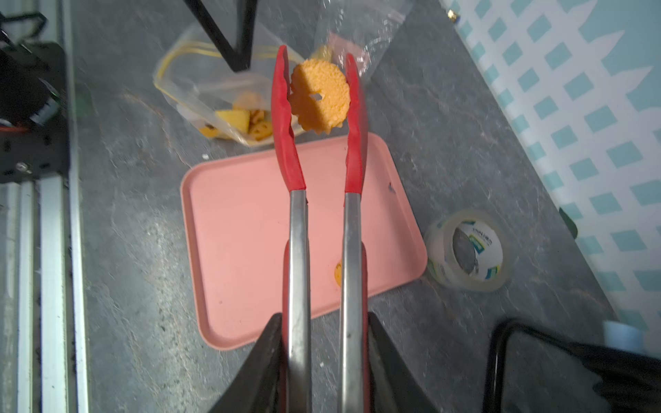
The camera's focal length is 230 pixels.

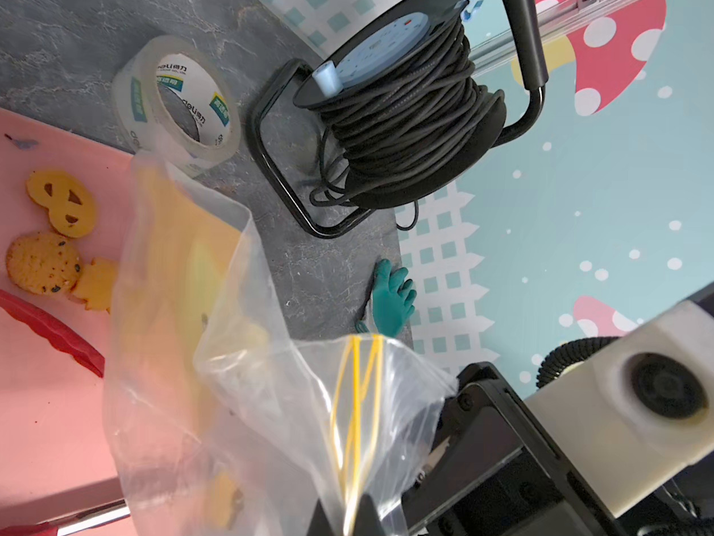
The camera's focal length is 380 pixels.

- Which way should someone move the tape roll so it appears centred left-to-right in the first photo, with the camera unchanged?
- Left.
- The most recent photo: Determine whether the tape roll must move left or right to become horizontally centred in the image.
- Right.
